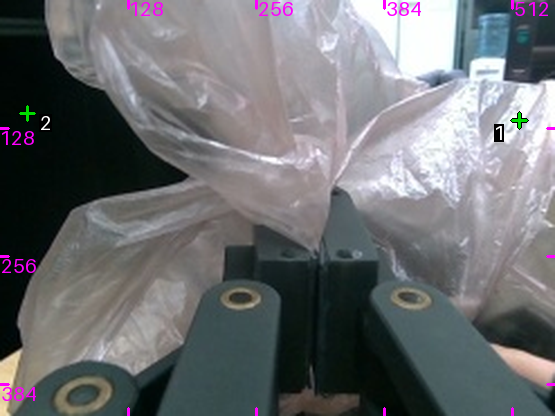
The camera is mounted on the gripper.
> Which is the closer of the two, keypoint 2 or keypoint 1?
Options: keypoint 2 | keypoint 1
keypoint 1
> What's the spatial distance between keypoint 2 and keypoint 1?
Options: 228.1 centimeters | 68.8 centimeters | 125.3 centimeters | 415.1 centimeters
125.3 centimeters
